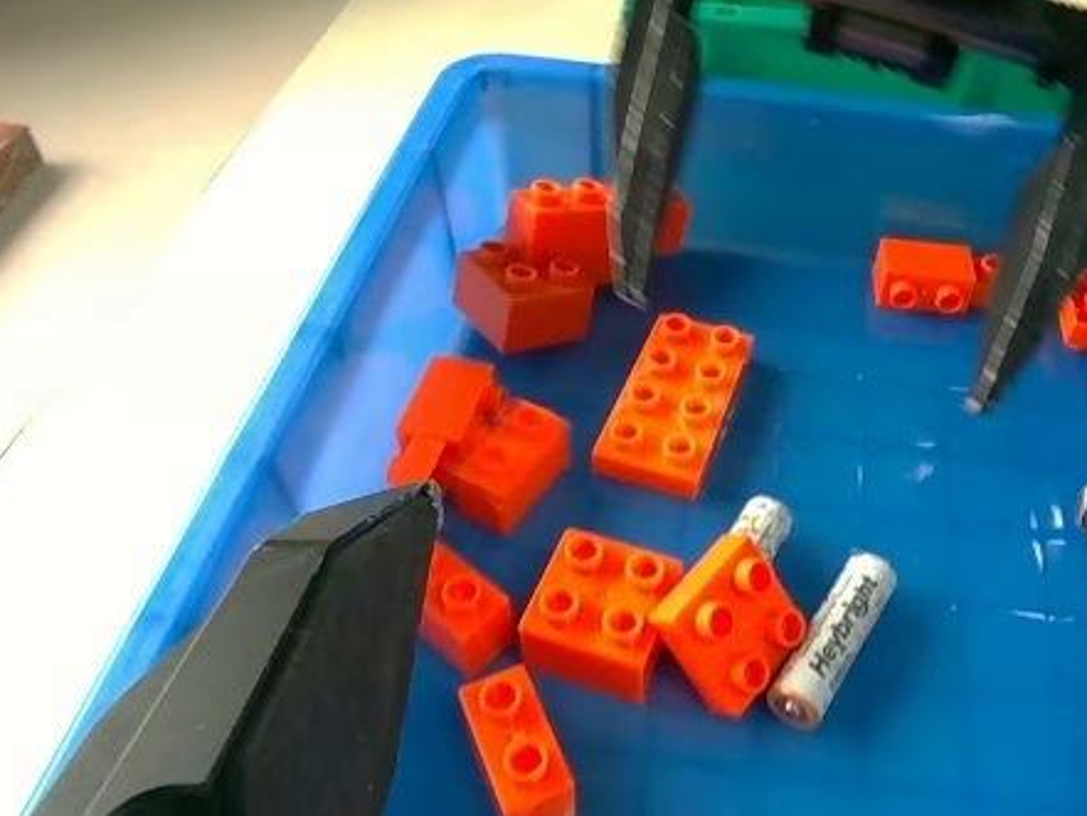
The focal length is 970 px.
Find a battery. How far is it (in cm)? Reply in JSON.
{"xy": [817, 669], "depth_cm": 20.2}
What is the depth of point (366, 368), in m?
0.217
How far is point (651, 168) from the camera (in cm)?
20.5
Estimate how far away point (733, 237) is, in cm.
31.1
